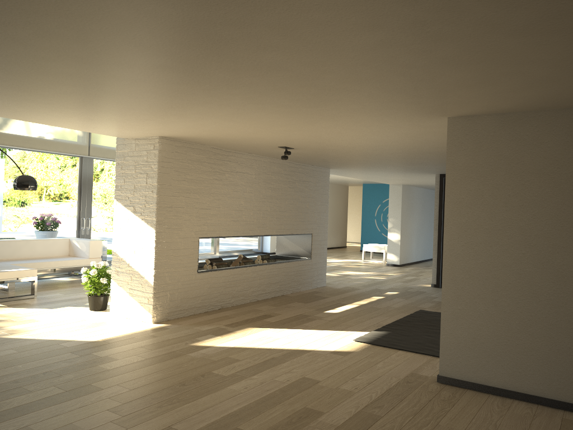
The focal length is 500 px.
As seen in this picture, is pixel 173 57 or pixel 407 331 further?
pixel 407 331

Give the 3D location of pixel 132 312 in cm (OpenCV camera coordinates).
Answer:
(-165, 111, 533)

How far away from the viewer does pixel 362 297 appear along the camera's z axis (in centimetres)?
725

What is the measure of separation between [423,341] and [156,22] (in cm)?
391

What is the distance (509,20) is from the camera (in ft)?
6.05

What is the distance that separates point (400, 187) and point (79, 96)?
9315 mm

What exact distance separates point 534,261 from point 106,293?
4.51 m

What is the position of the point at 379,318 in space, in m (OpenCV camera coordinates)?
(1.09, 1.29, 5.81)

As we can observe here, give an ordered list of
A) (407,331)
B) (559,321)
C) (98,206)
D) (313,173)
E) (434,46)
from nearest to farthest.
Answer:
(434,46) < (559,321) < (407,331) < (313,173) < (98,206)

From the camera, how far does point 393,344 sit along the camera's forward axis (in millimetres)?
4635

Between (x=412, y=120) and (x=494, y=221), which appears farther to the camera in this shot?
(x=412, y=120)

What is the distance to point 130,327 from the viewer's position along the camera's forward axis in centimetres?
496

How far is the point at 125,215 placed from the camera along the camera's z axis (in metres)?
5.43

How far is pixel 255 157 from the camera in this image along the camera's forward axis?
6.55m

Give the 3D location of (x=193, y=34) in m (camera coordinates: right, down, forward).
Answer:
(-0.39, -0.74, 2.11)

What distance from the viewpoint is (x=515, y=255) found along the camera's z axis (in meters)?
3.38

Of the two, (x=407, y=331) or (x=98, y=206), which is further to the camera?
(x=98, y=206)

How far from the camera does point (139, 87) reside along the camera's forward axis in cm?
307

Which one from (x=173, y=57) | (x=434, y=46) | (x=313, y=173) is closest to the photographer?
(x=434, y=46)

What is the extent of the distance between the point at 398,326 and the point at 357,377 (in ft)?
6.04

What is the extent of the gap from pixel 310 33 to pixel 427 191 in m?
11.9

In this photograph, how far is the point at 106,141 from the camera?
9.32 meters

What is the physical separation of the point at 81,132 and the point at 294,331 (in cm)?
597
